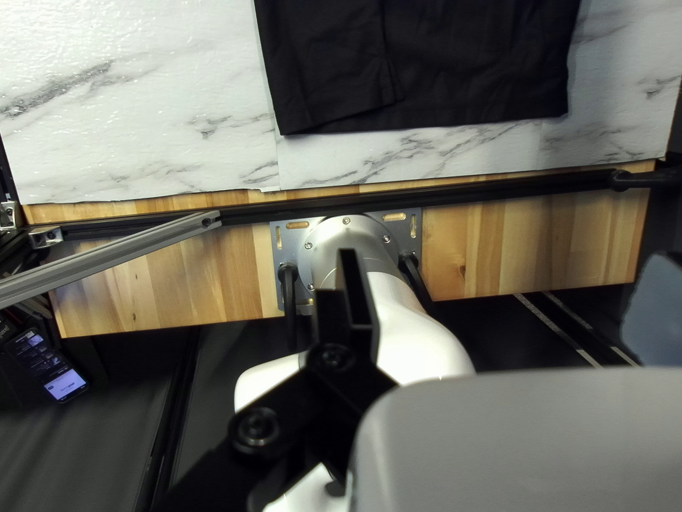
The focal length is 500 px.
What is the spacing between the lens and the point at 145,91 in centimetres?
52.7

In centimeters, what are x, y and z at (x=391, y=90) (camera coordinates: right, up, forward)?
(5.4, 18.0, 55.5)

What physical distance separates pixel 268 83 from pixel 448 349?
35.2cm

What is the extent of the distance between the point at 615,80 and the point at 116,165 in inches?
22.55

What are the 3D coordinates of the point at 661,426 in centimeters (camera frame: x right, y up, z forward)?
(4.5, -2.4, 7.5)

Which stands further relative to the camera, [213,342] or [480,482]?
[213,342]

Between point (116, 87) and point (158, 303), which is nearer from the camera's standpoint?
point (116, 87)

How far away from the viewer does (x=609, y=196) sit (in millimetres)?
657

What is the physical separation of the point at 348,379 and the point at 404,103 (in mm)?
512

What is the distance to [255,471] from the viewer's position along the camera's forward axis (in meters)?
0.09

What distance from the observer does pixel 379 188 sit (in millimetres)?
609

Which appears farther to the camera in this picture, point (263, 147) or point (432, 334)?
point (263, 147)

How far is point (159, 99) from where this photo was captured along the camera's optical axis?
0.53 meters

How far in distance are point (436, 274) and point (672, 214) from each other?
0.31 metres

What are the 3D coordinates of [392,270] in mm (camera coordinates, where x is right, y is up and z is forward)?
(46, -14, 465)

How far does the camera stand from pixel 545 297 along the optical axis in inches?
40.22

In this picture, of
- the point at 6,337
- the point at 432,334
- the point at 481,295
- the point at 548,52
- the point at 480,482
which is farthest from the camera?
the point at 6,337

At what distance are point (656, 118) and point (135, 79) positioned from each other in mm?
594

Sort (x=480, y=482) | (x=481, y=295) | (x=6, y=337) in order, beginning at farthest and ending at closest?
1. (x=6, y=337)
2. (x=481, y=295)
3. (x=480, y=482)

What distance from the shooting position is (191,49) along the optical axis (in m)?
0.52

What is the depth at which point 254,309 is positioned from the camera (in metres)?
0.65

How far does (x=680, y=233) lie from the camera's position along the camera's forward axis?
0.70 metres

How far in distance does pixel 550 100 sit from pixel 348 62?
0.23 meters
